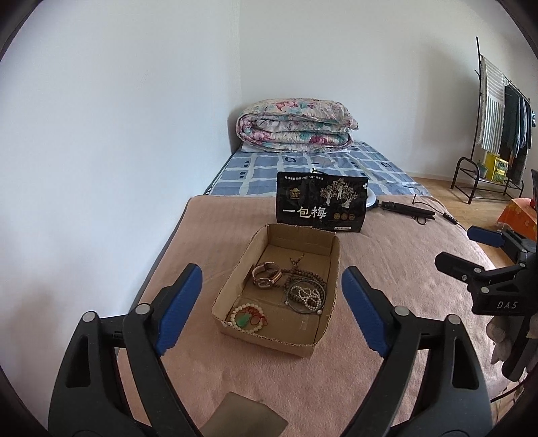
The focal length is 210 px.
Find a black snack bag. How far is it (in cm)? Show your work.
Location: (321, 207)
Edges: (275, 194), (369, 207)
Span in pixels = √((369 - 275)² + (207 - 194)²) = 95 px
Actual span ≈ 24.5 cm
Depth = focal length · actual span / span in pixels = 210 · 24.5 / 95 = 54.2 cm
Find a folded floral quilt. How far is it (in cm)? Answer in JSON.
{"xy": [296, 124], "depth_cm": 114.9}
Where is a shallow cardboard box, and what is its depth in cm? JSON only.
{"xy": [328, 255], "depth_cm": 45.0}
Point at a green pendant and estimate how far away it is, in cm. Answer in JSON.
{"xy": [248, 318], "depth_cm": 32.0}
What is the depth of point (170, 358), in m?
0.248
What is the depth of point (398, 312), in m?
0.071
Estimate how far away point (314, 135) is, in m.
1.184
